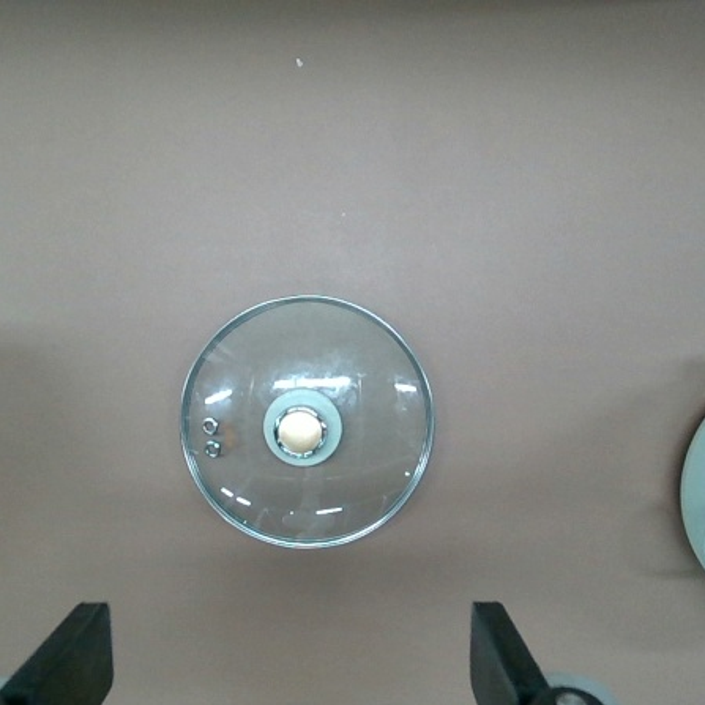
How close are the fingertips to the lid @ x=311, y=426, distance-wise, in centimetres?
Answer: Looks like 37.3 cm.
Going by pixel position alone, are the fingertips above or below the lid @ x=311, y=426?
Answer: In the picture, the fingertips are below the lid @ x=311, y=426.
